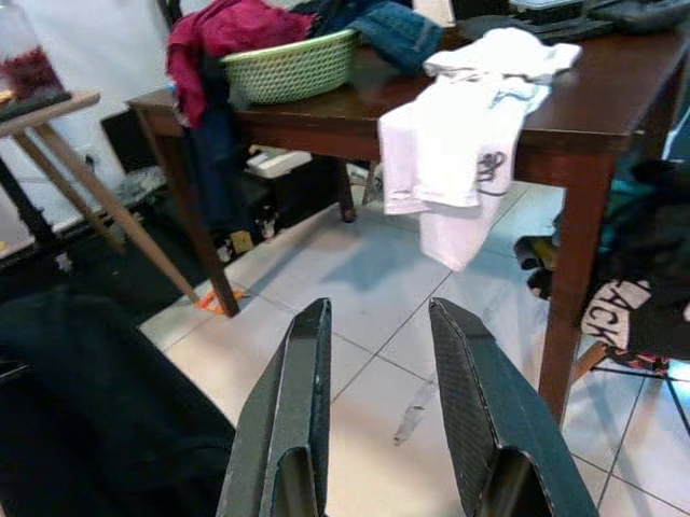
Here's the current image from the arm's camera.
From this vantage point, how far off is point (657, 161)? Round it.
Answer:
24 in
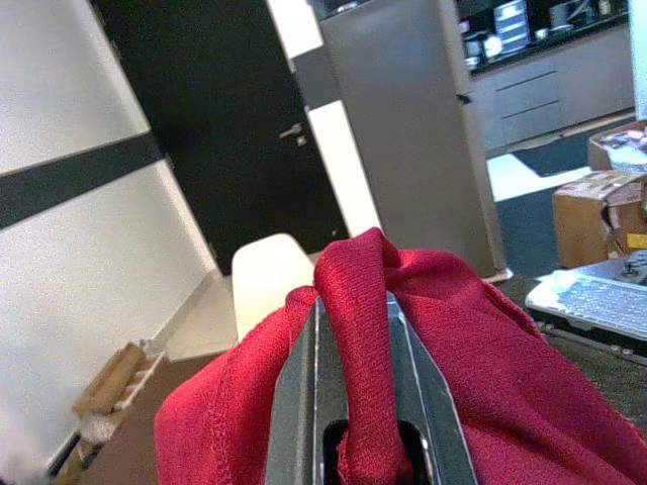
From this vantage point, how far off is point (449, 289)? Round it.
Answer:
5 in
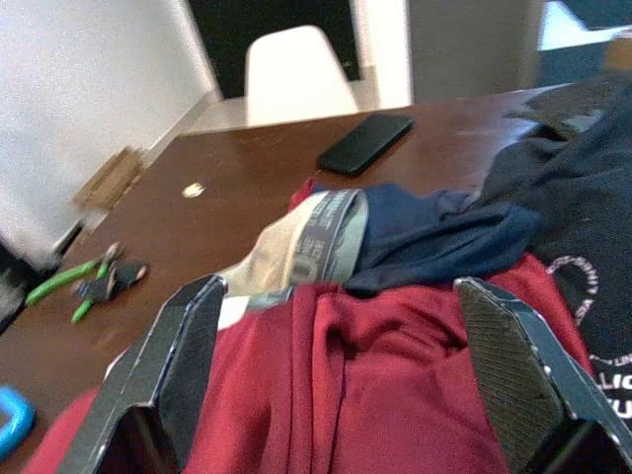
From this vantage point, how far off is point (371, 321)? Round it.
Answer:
8 in
